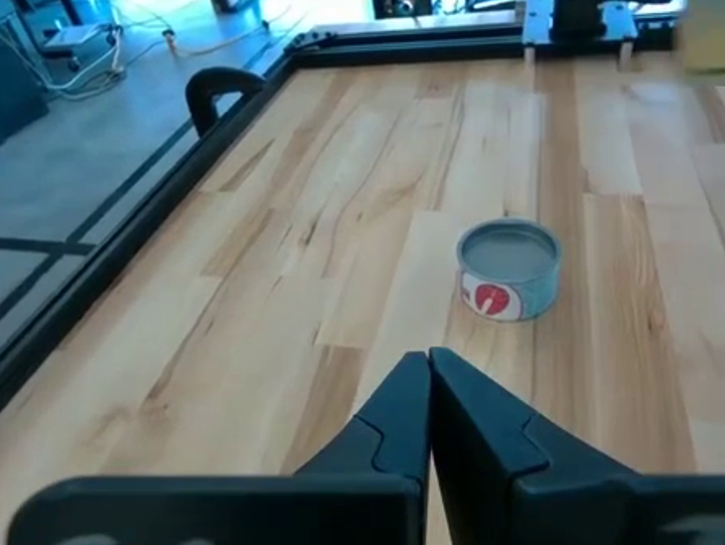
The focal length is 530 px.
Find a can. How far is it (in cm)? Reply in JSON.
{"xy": [509, 249], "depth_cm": 34.3}
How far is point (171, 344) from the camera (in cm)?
36.2
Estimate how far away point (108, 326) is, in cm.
38.4
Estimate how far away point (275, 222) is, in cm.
45.2
